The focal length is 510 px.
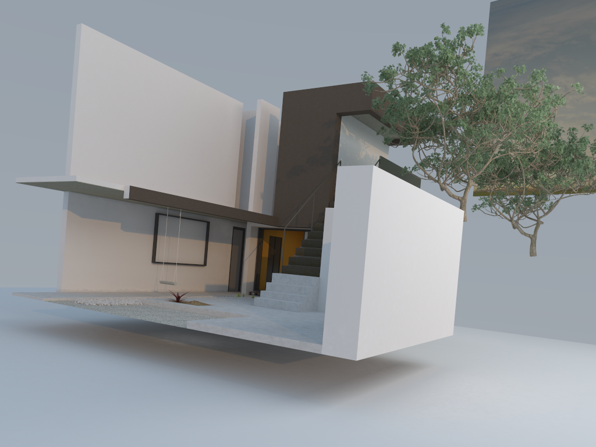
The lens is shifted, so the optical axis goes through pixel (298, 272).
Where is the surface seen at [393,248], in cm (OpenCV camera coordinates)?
(129, -32, 690)

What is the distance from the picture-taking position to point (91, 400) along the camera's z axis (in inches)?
230

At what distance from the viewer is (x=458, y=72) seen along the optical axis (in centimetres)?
969

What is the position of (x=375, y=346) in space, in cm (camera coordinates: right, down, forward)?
(100, 96, 664)

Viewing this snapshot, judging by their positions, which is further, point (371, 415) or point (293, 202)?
point (293, 202)

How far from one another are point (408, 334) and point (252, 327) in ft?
7.63

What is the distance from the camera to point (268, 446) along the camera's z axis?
4.86m

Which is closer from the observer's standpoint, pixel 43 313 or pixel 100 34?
pixel 100 34

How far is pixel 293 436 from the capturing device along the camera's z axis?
5213 millimetres

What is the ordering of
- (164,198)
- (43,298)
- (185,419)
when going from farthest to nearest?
(164,198)
(43,298)
(185,419)

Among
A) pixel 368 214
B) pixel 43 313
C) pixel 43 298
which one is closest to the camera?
pixel 368 214

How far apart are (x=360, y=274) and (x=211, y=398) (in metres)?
2.38

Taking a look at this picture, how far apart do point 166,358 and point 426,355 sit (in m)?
5.62

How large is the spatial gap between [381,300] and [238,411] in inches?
90.4

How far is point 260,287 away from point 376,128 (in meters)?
5.92

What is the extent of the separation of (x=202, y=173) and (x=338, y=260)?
30.0 feet

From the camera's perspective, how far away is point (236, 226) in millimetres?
15964

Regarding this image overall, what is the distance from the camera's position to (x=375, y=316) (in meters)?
6.58

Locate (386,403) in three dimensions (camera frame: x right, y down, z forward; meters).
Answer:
(1.17, 1.74, 6.80)

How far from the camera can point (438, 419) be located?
6.26 metres

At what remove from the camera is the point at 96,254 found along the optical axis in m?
11.8

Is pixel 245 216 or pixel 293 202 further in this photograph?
pixel 293 202

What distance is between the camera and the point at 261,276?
52.0 feet
